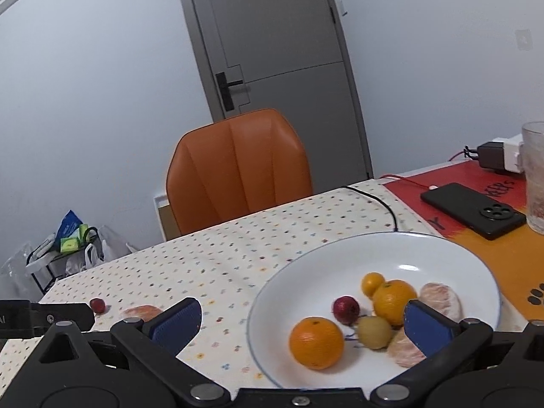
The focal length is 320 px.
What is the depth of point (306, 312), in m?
0.292
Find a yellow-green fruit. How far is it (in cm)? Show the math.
Location: (373, 331)
Edge pixels: (367, 348), (380, 316)
Size in the image = sqrt((380 - 367)**2 + (348 - 316)**2) = 35 px
Actual size ~ 2.6 cm
Distance = focal length * actual size / size in the image = 320 * 2.6 / 35 = 23.8 cm
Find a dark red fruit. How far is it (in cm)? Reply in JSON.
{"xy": [346, 309], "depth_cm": 26.0}
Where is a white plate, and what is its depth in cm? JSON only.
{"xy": [377, 242], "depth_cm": 32.5}
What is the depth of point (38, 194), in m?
1.658
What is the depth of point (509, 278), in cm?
26.5
